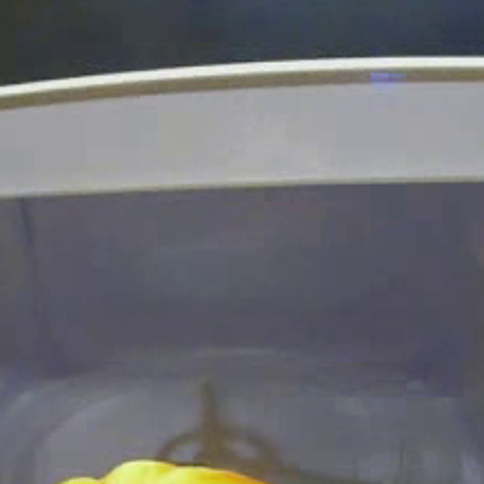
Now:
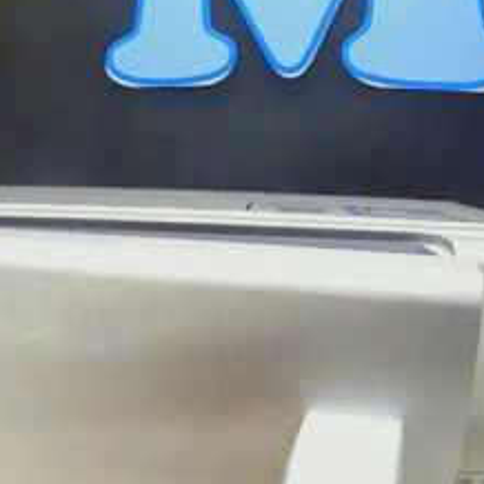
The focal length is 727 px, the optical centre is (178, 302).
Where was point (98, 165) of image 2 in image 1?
[198, 55]
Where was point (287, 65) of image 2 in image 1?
out of view
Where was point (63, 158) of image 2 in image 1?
[156, 52]
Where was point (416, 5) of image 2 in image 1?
out of view
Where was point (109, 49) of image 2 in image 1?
out of view
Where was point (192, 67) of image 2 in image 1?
out of view
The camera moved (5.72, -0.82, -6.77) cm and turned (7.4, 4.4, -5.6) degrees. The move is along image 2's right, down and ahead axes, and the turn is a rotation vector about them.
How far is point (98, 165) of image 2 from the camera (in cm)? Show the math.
Match in image 1: (198, 55)
Lens distortion: too large to triangulate
Estimated depth ≈ 57.6 cm
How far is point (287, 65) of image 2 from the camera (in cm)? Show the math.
Match in image 1: out of view, so can't triangulate
Estimated depth ≈ 53.4 cm
